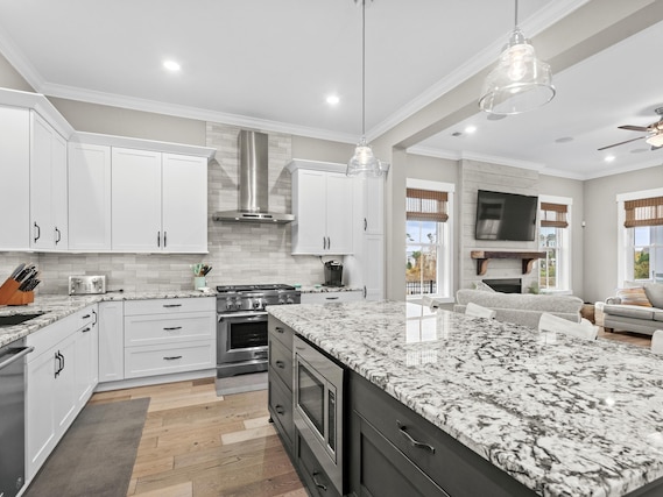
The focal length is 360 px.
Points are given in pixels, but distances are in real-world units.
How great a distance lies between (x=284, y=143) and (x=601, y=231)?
6749mm

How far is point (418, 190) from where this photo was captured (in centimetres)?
588

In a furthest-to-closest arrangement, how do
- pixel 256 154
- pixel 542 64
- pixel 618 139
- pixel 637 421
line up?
pixel 618 139 → pixel 256 154 → pixel 542 64 → pixel 637 421

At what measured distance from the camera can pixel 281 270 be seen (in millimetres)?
4698

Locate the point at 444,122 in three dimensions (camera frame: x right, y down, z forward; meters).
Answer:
(1.18, -1.31, 3.67)

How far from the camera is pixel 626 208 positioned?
22.3 feet

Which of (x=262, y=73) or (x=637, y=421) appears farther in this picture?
(x=262, y=73)

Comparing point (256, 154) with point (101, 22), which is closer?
point (101, 22)

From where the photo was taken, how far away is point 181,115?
4231mm

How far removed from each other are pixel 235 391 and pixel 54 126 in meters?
2.80

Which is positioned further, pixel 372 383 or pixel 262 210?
pixel 262 210

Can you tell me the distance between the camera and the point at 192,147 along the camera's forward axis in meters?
3.89

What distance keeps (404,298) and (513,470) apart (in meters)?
4.17

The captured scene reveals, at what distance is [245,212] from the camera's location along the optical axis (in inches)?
165

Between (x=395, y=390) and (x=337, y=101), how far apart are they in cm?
363

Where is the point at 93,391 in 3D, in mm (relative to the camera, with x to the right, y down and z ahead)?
(-2170, 1312, 3377)

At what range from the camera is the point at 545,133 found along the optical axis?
16.4 ft

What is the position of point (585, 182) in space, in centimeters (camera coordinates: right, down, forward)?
(552, -144, 753)

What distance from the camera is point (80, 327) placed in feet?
9.40

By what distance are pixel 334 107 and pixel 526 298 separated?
3.01 meters

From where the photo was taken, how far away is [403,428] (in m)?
1.01

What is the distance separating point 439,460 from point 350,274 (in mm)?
3924

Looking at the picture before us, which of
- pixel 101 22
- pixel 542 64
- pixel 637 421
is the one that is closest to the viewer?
pixel 637 421
